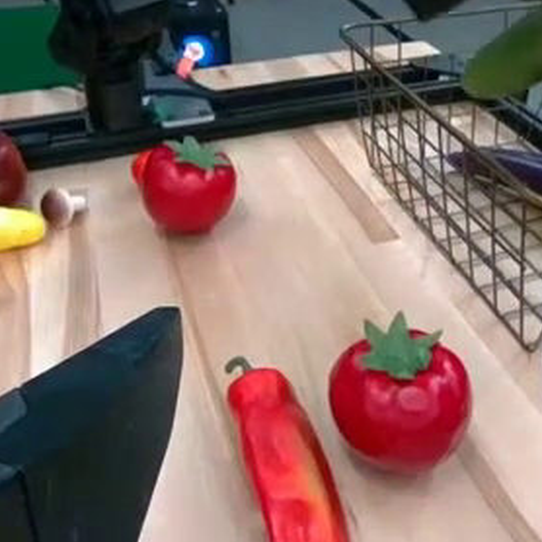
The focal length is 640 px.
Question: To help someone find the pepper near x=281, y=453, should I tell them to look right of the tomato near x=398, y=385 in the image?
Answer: No.

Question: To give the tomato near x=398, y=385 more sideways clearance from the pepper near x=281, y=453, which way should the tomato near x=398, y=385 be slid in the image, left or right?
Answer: Right.

